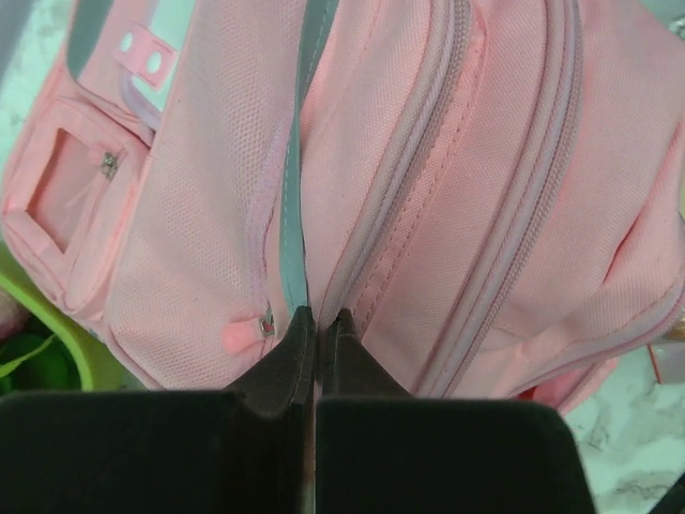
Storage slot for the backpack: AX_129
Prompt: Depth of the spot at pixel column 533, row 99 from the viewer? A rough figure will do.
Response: 5 in

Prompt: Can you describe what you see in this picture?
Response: Your dark gripper is at a pink backpack with zips and teal trim, lying on a marbled surface with a green object at the left.

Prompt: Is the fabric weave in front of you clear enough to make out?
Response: Yes, the woven texture of the fabric can be made out.

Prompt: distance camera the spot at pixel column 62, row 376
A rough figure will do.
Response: 16 in

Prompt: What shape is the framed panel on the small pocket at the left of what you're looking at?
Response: It is roughly rectangular.

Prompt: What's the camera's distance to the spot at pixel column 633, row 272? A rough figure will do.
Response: 6 in

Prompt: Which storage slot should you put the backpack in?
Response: Slot AX_129

